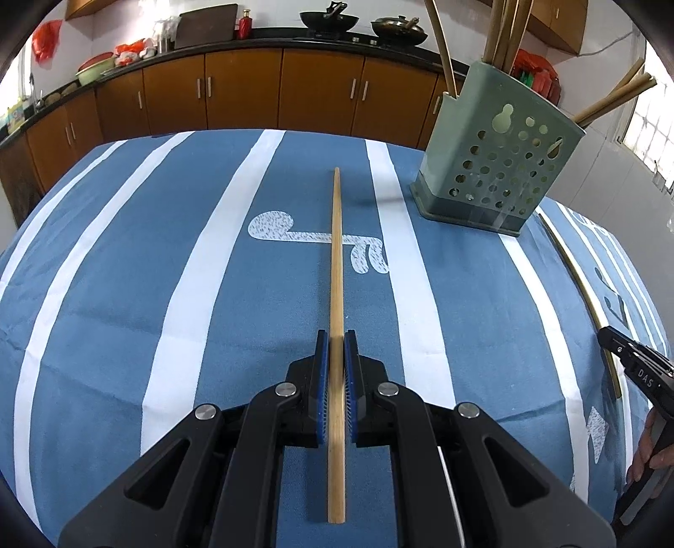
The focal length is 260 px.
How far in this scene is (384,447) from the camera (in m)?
0.101

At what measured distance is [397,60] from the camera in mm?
902

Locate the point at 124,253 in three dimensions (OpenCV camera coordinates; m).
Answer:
(-0.156, -0.015, 0.145)

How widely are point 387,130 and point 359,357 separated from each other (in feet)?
4.574

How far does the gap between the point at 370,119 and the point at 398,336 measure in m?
1.326

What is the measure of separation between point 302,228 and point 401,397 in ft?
0.466

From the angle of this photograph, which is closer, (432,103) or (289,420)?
(289,420)

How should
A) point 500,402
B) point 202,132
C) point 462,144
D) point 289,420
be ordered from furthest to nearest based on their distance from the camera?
1. point 202,132
2. point 462,144
3. point 500,402
4. point 289,420

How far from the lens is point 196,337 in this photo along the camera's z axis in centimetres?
12.1

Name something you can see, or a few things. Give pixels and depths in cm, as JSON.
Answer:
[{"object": "blue striped tablecloth", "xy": [126, 274], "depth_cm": 13.5}, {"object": "green perforated utensil holder", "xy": [493, 168], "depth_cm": 17.5}, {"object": "bamboo chopstick", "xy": [337, 252], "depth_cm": 16.5}]

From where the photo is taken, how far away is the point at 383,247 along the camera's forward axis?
18.5cm

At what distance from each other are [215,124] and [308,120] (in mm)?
493

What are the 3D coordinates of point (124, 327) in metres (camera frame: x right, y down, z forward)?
(-0.125, 0.031, 0.113)

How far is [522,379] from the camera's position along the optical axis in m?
0.129

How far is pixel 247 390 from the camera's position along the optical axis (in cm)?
10.9

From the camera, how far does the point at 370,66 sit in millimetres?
933

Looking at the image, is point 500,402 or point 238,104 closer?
point 500,402

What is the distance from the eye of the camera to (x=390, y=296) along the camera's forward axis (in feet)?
0.517
